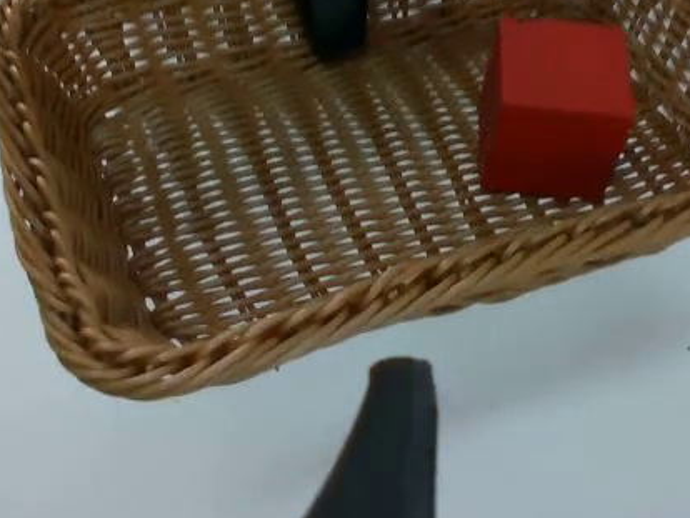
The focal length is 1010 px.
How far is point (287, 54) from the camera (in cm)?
46.6
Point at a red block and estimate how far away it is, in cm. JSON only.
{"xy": [557, 95], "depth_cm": 38.4}
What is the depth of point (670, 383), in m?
0.61
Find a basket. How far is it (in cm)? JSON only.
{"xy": [234, 204], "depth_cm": 44.0}
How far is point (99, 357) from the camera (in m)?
0.32
